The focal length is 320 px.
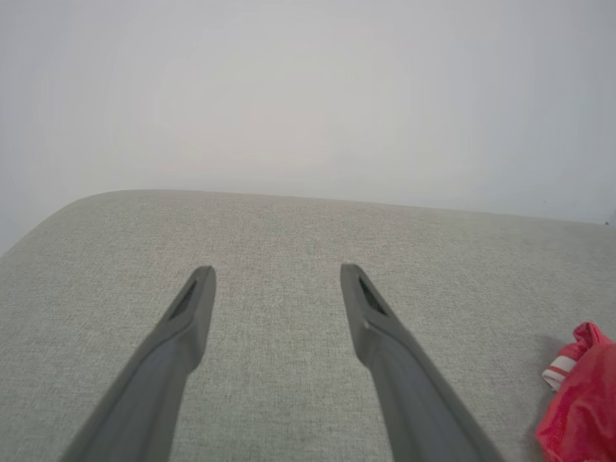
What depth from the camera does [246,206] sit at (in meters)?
0.37

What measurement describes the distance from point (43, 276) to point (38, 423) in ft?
0.48

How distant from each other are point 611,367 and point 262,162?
49.3cm

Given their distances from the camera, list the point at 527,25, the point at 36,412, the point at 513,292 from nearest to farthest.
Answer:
1. the point at 36,412
2. the point at 513,292
3. the point at 527,25

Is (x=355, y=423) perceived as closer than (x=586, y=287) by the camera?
Yes

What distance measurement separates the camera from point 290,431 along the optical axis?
176 millimetres

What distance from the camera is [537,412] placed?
7.60 inches

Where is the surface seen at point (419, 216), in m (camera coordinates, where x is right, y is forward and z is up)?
(0.122, 0.356, 0.016)

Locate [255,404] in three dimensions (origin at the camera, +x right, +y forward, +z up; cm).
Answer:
(-3.2, 18.6, -10.4)

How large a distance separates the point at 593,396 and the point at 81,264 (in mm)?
392

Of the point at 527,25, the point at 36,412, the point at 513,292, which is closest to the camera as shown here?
the point at 36,412

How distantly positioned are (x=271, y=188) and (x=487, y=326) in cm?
42.6

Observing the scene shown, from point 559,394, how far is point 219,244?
0.909 ft

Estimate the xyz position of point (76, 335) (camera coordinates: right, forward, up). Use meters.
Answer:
(-0.171, 0.214, -0.078)

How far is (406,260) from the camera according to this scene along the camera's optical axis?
0.29 meters

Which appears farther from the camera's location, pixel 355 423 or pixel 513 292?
pixel 513 292

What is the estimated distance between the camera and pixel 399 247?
0.31 meters

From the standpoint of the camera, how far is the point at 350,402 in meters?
0.19

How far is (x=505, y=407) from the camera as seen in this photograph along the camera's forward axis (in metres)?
0.19

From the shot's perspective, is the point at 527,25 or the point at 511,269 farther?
the point at 527,25

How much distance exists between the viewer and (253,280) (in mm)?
265

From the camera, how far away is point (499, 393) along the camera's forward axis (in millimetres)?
201
